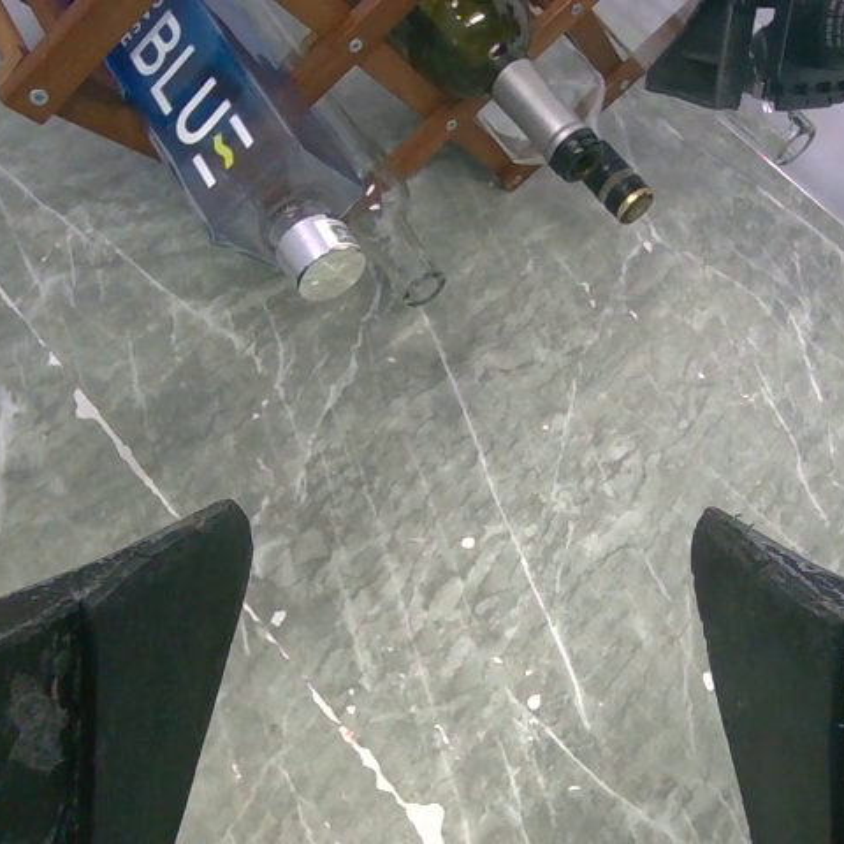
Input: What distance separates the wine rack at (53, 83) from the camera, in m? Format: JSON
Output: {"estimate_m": 0.33}
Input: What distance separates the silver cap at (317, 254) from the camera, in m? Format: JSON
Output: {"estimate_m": 0.32}
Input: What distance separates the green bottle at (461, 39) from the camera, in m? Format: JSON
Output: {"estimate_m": 0.42}
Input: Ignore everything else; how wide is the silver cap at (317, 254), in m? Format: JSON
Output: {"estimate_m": 0.03}
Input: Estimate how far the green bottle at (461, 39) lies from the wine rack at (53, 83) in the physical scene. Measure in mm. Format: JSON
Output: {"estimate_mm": 207}
